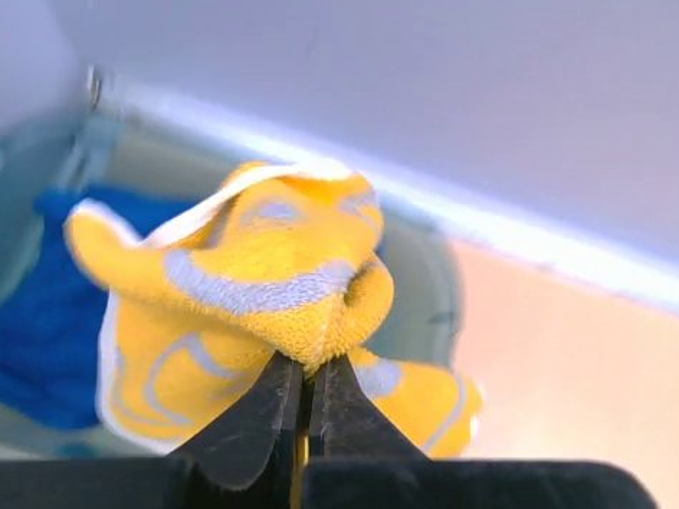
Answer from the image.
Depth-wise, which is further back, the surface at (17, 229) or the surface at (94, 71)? The surface at (94, 71)
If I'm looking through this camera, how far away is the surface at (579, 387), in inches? 20.1 in
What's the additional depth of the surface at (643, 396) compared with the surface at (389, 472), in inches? 19.1 in
